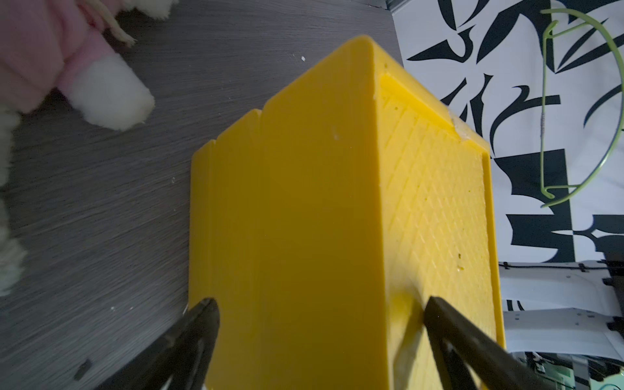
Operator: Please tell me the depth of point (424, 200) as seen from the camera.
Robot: Depth: 10.0 cm.
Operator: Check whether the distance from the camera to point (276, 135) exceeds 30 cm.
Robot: no
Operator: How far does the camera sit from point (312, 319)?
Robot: It's roughly 9.1 cm from the lens.
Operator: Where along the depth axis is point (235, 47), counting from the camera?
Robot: Close to 27.9 cm.
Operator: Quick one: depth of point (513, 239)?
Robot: About 66.6 cm from the camera.
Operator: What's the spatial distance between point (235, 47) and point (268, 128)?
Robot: About 22.1 cm.
